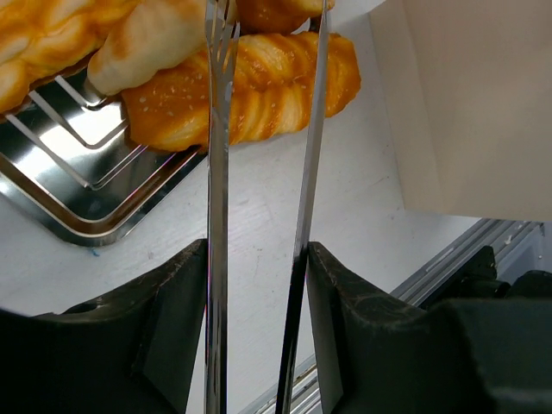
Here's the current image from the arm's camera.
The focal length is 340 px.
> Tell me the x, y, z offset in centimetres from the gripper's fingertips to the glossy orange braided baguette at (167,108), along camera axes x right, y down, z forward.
[-7.3, -9.5, 10.9]
